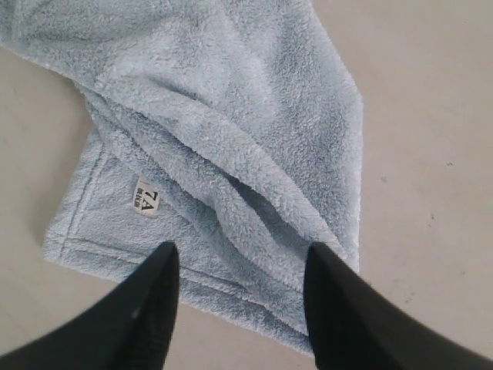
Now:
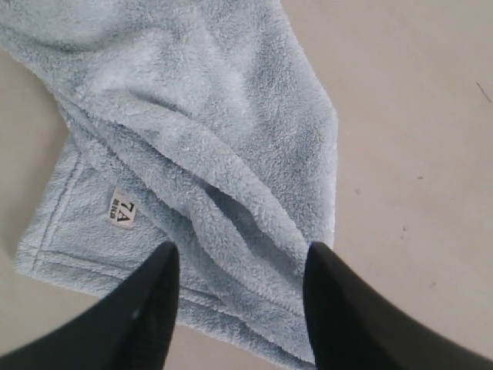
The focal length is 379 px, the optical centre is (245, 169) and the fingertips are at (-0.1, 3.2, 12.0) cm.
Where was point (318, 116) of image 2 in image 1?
[343, 101]
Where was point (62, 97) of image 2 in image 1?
[86, 90]
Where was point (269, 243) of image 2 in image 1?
[293, 233]
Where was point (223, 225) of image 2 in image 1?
[247, 214]
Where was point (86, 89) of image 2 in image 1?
[107, 77]
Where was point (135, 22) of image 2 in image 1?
[154, 10]
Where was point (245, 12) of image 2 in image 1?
out of view
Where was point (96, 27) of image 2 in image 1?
[118, 16]
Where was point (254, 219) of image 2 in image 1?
[276, 210]
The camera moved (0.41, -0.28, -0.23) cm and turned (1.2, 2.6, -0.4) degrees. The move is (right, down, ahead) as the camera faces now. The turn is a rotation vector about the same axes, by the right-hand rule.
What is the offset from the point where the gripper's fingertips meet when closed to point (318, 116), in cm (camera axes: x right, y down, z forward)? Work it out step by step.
Same point in image 1: (343, 101)
Lens distortion: small
Corrected for the turn = (343, 101) rotated by (-1.2, -2.6, 0.4) degrees = (325, 110)
Disparity in x = 325 - 318 = 7 px, too small to triangulate
Depth by eye ≈ 27.1 cm
Right of the camera = (x - centre x) · depth / focal length = (318 - 245) · 27.1 / 379 = 5.2 cm
Down from the camera = (y - centre y) · depth / focal length = (116 - 169) · 27.1 / 379 = -3.8 cm
From the fingertips = (right, down, depth) - fingertips = (5.2, -3.8, 27.1) - (-0.1, 3.2, 12.0) = (5.3, -7.0, 15.1) cm
Would the fingertips close on that exact spot? no
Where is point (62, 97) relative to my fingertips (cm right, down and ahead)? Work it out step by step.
Same point in image 1: (86, 90)
Lens distortion: small
Corrected for the turn = (86, 90) rotated by (-1.2, -2.6, 0.4) degrees = (67, 96)
Disparity in x = 67 - 62 = 5 px, too small to triangulate
Depth by eye ≈ 28.8 cm
Right of the camera ≈ -13.7 cm
Down from the camera ≈ -5.4 cm
From the fingertips = (right, down, depth) - fingertips = (-13.7, -5.4, 28.8) - (-0.1, 3.2, 12.0) = (-13.6, -8.6, 16.8) cm
Would the fingertips close on that exact spot? no
